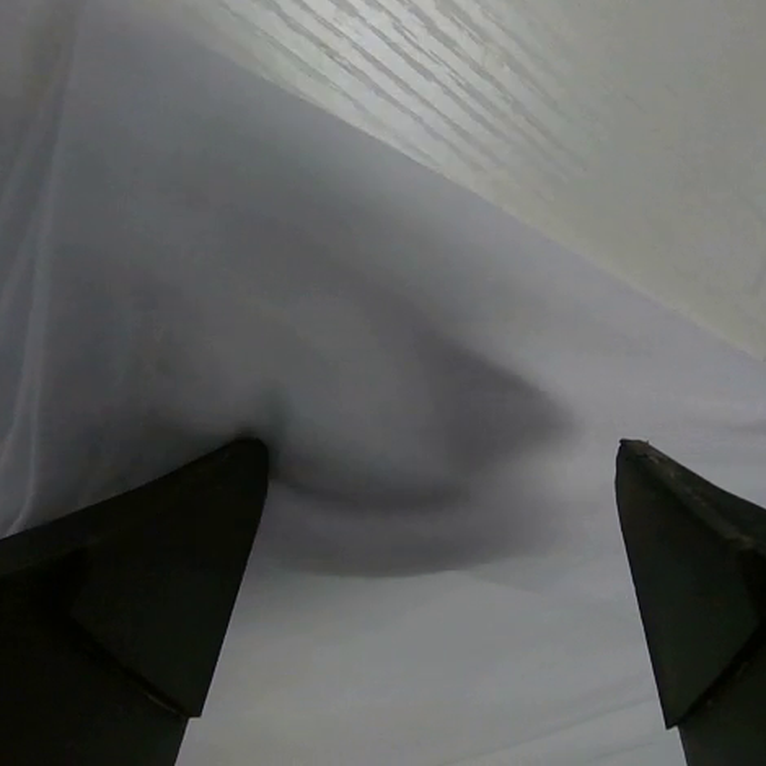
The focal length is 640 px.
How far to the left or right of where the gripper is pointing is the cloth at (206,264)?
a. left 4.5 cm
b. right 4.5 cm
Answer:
a
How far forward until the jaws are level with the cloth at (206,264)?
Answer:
1.8 cm
